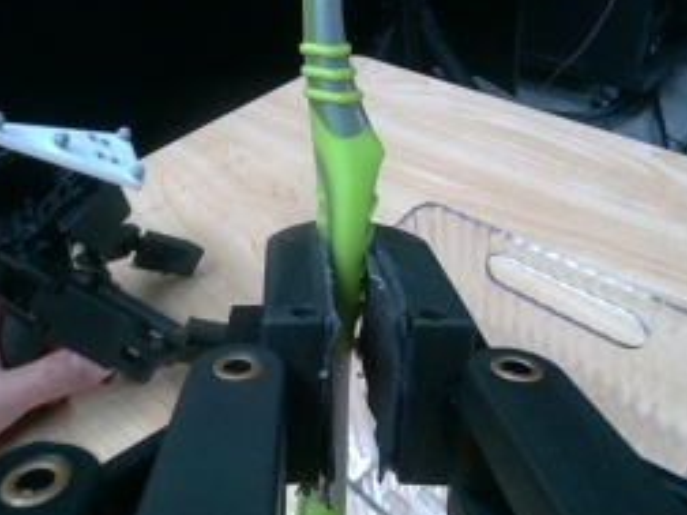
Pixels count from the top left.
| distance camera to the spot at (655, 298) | 17 cm. |
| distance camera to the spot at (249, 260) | 39 cm. |
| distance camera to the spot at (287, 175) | 46 cm. |
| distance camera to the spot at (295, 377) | 8 cm. |
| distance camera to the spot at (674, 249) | 35 cm. |
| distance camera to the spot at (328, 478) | 8 cm. |
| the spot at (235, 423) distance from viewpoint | 6 cm. |
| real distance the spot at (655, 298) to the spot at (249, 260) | 27 cm. |
